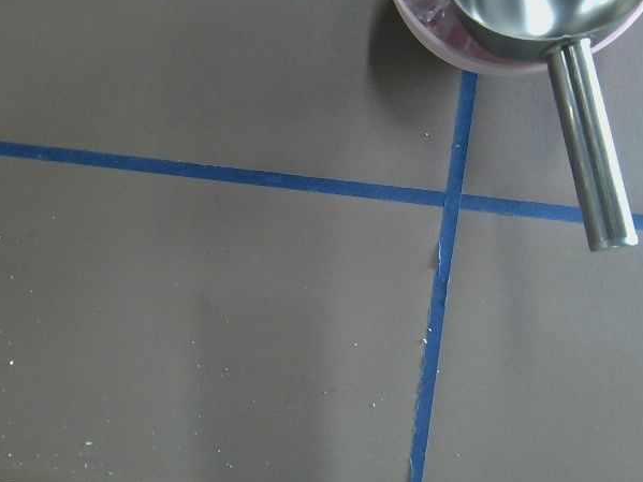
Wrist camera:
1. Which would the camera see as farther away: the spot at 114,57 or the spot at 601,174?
The spot at 114,57, I'd say.
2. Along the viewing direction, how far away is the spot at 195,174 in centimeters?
The camera is 34.3 cm from the spot at 195,174.
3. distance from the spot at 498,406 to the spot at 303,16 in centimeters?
It's about 29.2 cm.
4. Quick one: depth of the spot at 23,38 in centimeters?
Its depth is about 35.1 cm.
